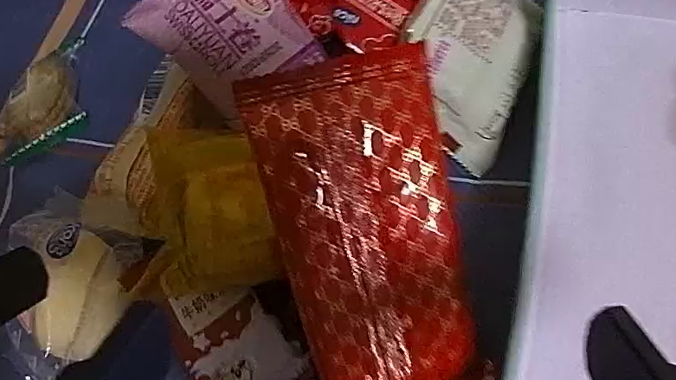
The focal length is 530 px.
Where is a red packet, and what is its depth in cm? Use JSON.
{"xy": [343, 136], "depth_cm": 15.3}
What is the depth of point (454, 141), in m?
0.202
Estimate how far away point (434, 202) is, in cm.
16.1
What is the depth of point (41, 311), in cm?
17.1
